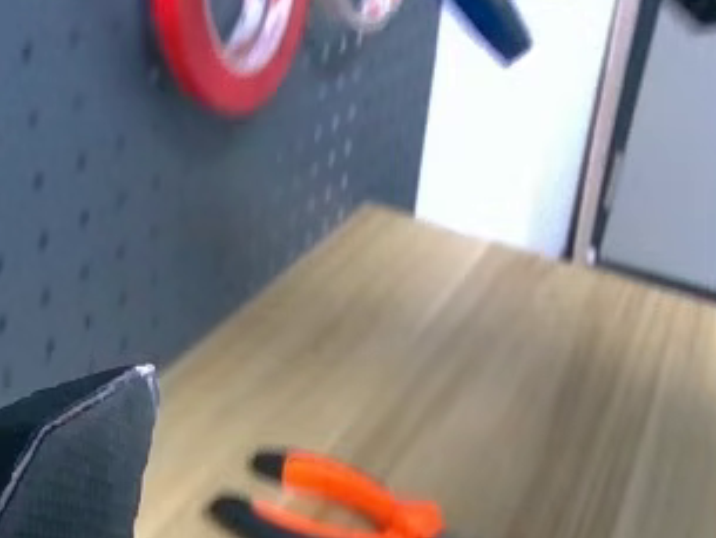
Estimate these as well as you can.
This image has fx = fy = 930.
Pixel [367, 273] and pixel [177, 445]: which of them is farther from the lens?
pixel [367, 273]
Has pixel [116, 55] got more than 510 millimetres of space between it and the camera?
no
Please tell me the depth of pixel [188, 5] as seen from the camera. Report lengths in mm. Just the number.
357
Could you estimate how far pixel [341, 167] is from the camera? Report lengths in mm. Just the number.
629
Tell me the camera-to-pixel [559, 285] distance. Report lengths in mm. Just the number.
617
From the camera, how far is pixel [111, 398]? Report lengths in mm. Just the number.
92
